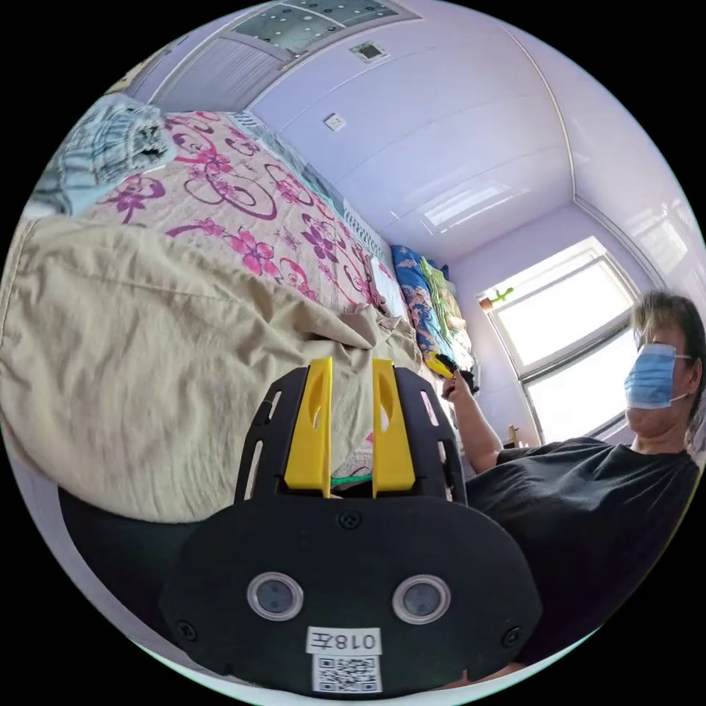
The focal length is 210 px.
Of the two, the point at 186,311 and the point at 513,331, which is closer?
the point at 186,311

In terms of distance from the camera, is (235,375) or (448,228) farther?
(448,228)

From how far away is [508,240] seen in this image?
5.130 ft

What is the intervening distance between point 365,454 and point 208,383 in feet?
1.153

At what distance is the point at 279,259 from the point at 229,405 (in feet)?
1.167

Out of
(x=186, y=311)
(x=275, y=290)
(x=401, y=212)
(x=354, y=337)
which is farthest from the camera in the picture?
(x=401, y=212)

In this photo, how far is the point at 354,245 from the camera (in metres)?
0.940

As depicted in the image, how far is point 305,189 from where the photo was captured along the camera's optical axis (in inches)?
28.70

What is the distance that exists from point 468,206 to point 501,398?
5.467 ft

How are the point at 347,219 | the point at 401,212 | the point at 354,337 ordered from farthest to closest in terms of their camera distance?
1. the point at 401,212
2. the point at 347,219
3. the point at 354,337

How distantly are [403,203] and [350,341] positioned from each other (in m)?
1.629

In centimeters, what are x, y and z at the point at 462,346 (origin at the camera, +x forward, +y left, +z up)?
(137.0, -76.8, 10.1)

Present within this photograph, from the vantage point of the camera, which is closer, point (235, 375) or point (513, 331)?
point (235, 375)

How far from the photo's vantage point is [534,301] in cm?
139.2

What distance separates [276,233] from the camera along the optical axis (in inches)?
17.57

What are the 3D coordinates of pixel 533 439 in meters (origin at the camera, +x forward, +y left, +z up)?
(1.109, -1.301, -0.571)

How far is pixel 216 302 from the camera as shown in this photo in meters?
0.195

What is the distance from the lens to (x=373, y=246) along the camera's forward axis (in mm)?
1333

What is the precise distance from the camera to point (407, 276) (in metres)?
1.396

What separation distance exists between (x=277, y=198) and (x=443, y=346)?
1.056 meters

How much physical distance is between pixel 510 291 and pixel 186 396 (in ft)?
7.432

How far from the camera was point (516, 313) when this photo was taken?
4.874ft

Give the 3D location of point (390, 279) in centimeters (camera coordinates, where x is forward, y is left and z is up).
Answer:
(111.5, -20.0, 46.2)
